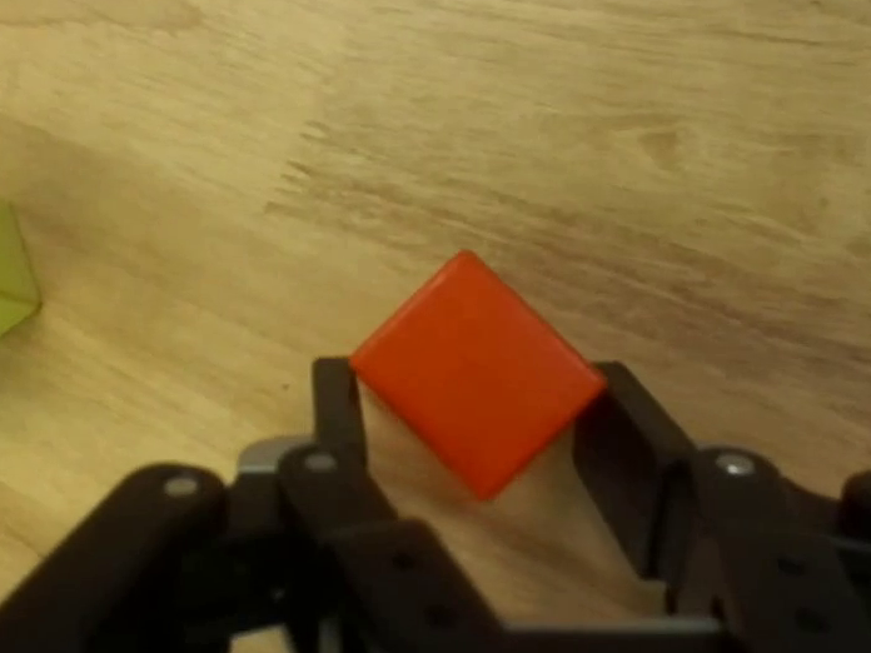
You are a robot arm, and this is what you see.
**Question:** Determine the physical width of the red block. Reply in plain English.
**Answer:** roughly 3.2 centimeters

